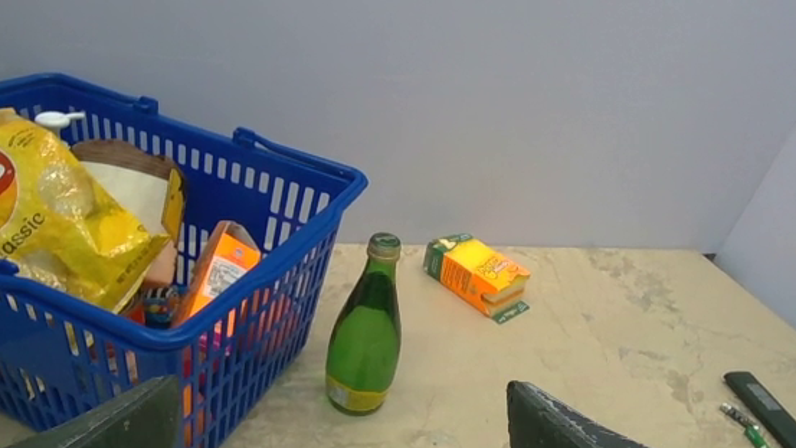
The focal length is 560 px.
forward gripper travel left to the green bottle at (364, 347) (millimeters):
225
